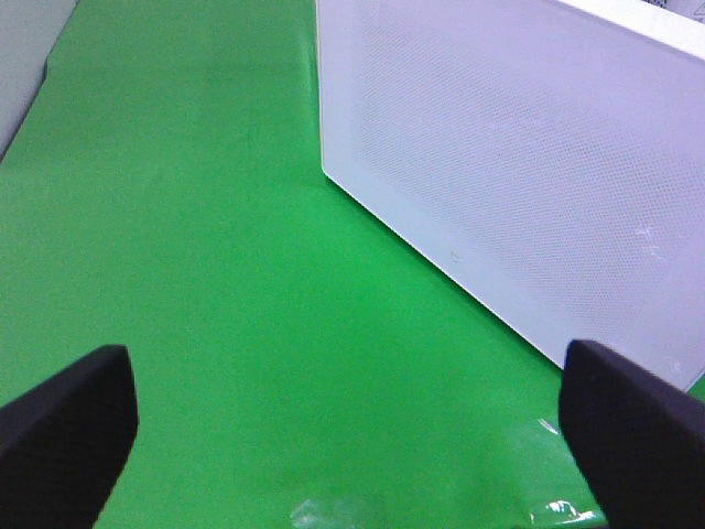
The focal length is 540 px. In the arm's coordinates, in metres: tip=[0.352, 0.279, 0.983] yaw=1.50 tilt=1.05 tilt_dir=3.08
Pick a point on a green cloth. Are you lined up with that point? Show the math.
Green cloth: at (199, 276)
Going straight down, the gripper lands: below the picture
Error right in the picture ≈ -0.129 m
Error up in the picture ≈ 0.224 m
Picture right, in the arm's axes = (cos(yaw), sin(yaw)) = (cos(1.50), sin(1.50)) = (0.071, 0.997)
Picture up, in the arm's axes = (-sin(yaw), cos(yaw)) = (-0.997, 0.071)
Move = error right × picture right + error up × picture up = -0.129 × (0.071, 0.997) + 0.224 × (-0.997, 0.071) = (-0.232, -0.113) m
New position = tip + move = (0.352, 0.279) + (-0.232, -0.113) = (0.120, 0.166) m
Length of the move = √((-0.232)² + (-0.113)²) = 0.258 m
Lined up (within 0.02 m)? 0.258 ≥ 0.02, so no
